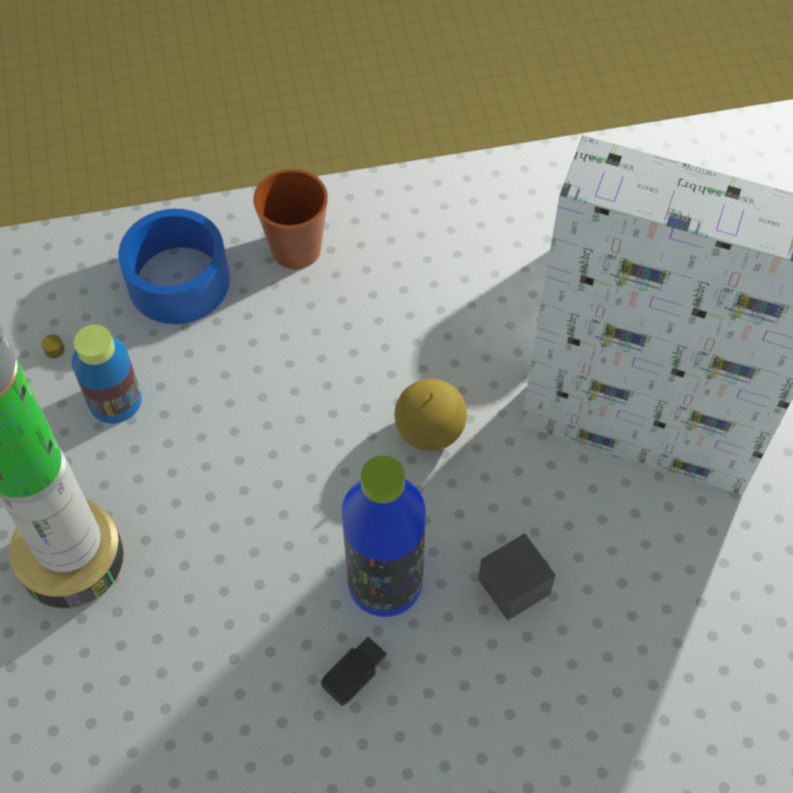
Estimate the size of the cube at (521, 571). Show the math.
Real size: about 5.3 cm
Endpoints: (489, 595), (542, 557)
Size in pixels = sqrt((542 - 489)^2 + (595 - 557)^2) = 65 px
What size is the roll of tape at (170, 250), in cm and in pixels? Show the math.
Real size: about 10.4 cm
Endpoints: (160, 210), (188, 322)
Size in pixels = sqrt((188 - 160)^2 + (322 - 210)^2) = 115 px
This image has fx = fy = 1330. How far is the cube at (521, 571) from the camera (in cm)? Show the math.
Depth = focal length * real size / size in pixels = 1330 * 5.3 / 65 = 108.4 cm
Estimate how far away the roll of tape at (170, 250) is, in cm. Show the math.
Depth = focal length * real size / size in pixels = 1330 * 10.4 / 115 = 120.3 cm
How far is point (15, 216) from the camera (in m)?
2.365
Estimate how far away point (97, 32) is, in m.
2.587
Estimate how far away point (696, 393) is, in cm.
100.0
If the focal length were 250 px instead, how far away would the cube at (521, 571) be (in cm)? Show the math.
Depth = focal length * real size / size in pixels = 250 * 5.3 / 65 = 20.4 cm
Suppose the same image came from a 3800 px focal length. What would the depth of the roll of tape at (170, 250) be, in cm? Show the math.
Depth = focal length * real size / size in pixels = 3800 * 10.4 / 115 = 343.7 cm
